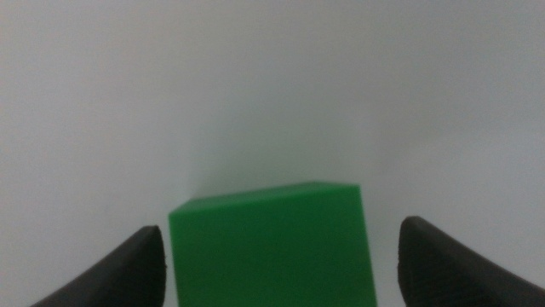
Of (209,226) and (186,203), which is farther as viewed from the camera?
(186,203)

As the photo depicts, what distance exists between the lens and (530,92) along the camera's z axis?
6.86 inches

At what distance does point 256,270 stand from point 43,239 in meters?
0.092

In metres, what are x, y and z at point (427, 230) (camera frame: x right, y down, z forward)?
(0.041, 0.020, 0.105)

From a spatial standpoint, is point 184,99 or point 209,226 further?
point 184,99

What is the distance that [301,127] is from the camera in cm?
16.4

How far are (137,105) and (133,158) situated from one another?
0.022 meters

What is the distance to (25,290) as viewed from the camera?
14.6 cm

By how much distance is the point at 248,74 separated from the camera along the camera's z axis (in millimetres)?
164

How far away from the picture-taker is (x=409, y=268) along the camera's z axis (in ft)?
0.367

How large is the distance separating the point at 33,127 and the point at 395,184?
148 millimetres

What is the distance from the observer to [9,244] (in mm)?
147

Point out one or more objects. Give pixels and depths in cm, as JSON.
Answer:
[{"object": "green cube", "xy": [272, 250], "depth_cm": 11.1}]

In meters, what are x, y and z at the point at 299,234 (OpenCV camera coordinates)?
(0.007, 0.023, 0.113)

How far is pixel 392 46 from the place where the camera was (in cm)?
17.1

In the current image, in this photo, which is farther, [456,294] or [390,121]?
[390,121]

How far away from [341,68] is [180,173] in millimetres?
82

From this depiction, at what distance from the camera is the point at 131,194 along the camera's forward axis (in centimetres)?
15.3
